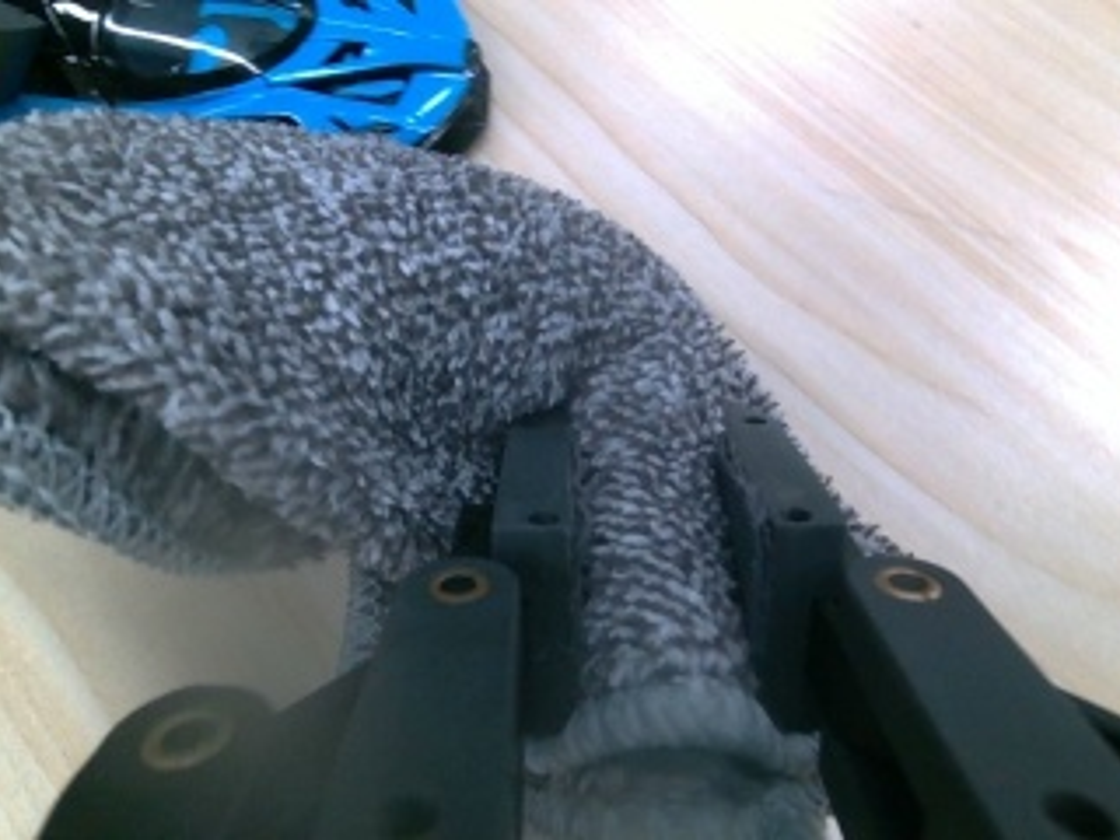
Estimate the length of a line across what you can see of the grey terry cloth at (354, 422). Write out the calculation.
Real size ~ 5.3 cm
Edge pixels: (274, 564), (498, 172)
Size in pixels = sqrt((498 - 274)**2 + (564 - 172)**2) = 451 px
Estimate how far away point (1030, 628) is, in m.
0.130
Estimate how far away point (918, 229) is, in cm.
16.1
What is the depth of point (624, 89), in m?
0.171
